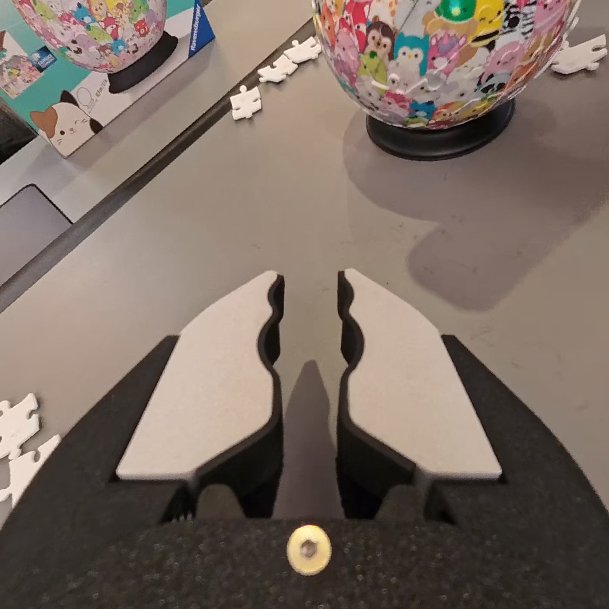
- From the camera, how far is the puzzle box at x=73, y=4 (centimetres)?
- 27.8 cm
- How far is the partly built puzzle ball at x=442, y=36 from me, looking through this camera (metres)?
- 0.139 m
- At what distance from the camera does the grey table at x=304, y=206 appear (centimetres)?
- 22.5 cm
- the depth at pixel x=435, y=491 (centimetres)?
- 6.1 cm
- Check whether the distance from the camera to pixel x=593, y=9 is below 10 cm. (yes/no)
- no
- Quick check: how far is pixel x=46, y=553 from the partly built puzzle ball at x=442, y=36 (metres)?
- 0.190 m
